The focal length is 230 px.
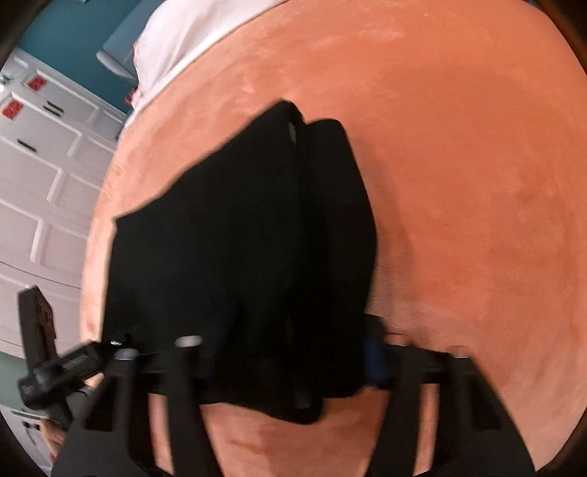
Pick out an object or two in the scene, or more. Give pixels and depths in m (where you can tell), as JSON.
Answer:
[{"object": "pants", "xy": [257, 239]}, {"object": "orange bedspread", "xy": [458, 183], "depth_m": 0.109}]

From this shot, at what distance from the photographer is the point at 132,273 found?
20.1 centimetres

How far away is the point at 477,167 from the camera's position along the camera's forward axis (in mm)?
103

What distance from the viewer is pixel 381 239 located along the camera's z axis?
0.127 m

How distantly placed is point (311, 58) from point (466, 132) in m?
0.216

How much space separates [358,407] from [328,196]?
0.415 feet

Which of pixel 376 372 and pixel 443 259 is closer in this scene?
pixel 376 372

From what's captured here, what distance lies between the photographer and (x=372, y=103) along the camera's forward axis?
0.516ft

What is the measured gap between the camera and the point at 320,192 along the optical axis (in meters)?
0.130

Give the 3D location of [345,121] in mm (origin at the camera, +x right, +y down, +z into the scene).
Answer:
(44, -97, 165)

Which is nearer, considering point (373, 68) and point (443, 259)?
point (443, 259)

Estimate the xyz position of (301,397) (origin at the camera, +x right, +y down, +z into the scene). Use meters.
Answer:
(0.005, 0.083, 0.097)

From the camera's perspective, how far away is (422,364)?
6.0 cm

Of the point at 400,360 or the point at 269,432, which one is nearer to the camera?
the point at 400,360

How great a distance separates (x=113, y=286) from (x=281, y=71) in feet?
1.174

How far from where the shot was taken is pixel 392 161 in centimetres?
13.5

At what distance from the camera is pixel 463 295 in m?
0.093

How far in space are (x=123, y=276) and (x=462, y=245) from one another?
0.317 metres
